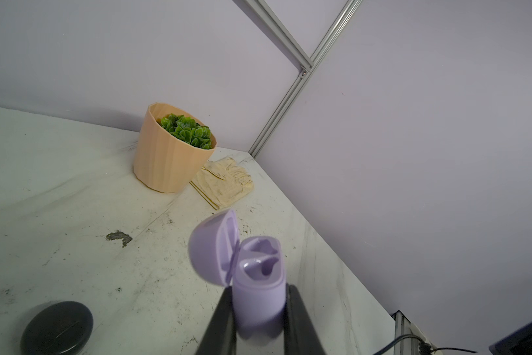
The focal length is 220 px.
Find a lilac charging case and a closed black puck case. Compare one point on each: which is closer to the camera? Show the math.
Lilac charging case: at (259, 286), depth ≈ 7.6 cm
Closed black puck case: at (56, 334), depth ≈ 19.5 cm
Comparison: 7.6 < 19.5
Closer to the camera: lilac charging case
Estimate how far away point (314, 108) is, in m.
0.833
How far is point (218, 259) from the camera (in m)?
0.079
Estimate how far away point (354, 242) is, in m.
0.753
